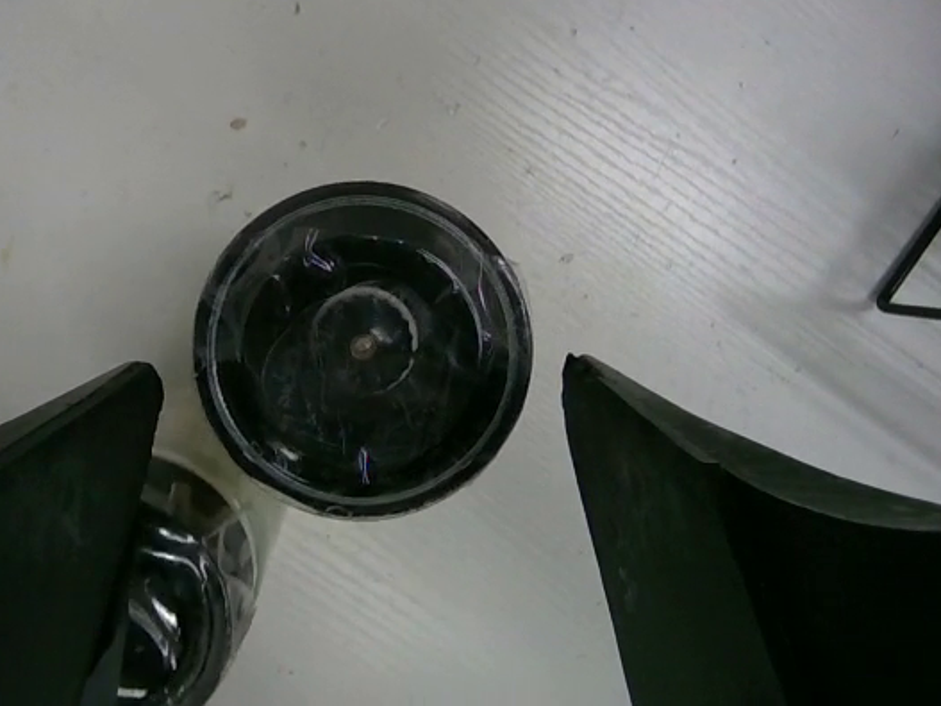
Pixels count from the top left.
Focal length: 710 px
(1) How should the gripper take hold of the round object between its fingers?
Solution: Close the fingers gently on opposite sides of its round rim, taking care not to bump the similar object beside it.
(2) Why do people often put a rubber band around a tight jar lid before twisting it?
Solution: The rubber gives the hand more grip, so the lid is easier to turn.
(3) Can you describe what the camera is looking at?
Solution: The camera looks down at a pale surface with faint grain lines and a few specks. A round, shiny black-topped object sits between two dark gripper fingers, and a similar one with clear sides is partly hidden behind the left finger. A bent black rod or wire shows at the right edge.
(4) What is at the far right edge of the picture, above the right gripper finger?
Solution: A bent, thin black rod or wire
